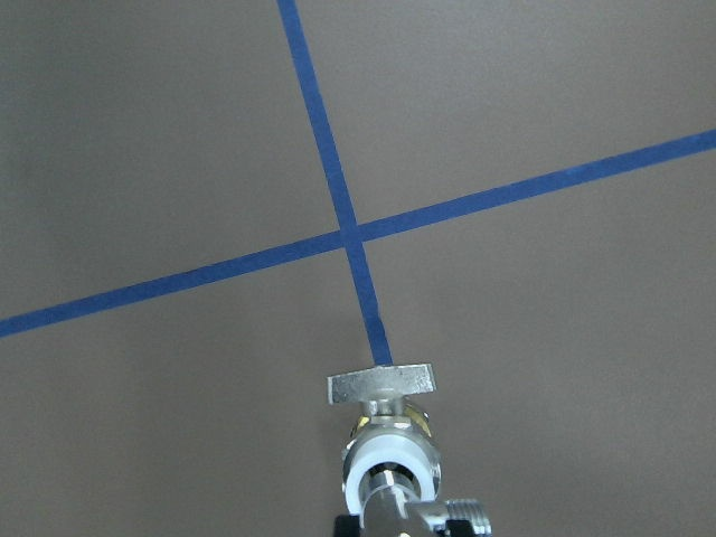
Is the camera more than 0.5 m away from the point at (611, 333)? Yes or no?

No

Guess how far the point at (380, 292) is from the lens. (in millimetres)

294

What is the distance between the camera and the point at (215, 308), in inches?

11.9

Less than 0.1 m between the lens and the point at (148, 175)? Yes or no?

No

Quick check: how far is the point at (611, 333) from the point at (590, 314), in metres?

0.015

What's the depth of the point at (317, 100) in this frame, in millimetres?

303

